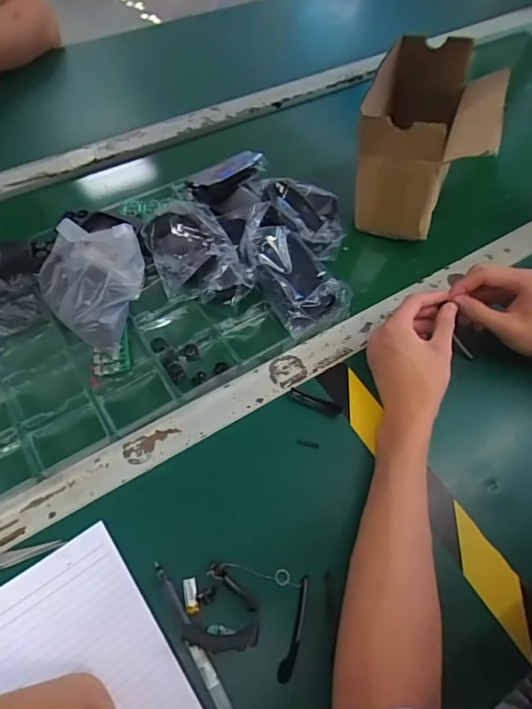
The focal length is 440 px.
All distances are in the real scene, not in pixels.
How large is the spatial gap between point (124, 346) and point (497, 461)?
1.299ft

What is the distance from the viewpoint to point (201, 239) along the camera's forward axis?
504 mm

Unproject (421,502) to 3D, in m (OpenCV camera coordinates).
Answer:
(0.125, 0.120, 0.357)

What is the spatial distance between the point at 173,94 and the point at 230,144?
0.551m

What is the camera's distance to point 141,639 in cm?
34.0

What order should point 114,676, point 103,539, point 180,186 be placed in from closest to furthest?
1. point 114,676
2. point 103,539
3. point 180,186

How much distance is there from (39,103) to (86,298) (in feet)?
1.886

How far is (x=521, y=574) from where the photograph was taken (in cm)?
38.1

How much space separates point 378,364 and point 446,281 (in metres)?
0.185

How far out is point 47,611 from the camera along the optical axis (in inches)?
13.64

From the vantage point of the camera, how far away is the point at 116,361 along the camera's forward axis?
1.529 ft

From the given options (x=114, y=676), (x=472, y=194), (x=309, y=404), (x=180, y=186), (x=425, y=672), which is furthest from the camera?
(x=472, y=194)

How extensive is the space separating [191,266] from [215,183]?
0.464ft

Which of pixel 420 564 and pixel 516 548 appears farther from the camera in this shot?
pixel 516 548

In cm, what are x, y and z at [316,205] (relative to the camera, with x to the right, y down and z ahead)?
(6.7, -19.7, 58.6)

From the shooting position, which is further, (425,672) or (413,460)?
(413,460)

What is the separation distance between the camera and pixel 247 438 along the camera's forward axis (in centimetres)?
43.0

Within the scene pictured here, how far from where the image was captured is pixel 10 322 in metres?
0.490

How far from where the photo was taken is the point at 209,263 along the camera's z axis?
1.651ft

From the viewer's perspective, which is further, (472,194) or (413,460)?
(472,194)

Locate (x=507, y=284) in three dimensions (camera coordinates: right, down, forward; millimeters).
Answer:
(245, -71, 448)

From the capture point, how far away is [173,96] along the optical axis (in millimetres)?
1149

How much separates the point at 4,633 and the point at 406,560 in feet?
1.015
